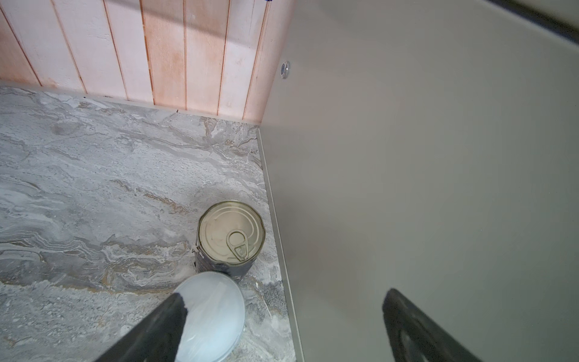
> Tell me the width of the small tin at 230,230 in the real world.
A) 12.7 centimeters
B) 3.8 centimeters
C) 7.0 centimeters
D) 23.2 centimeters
C)
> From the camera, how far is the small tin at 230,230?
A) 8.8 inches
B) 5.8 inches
A)
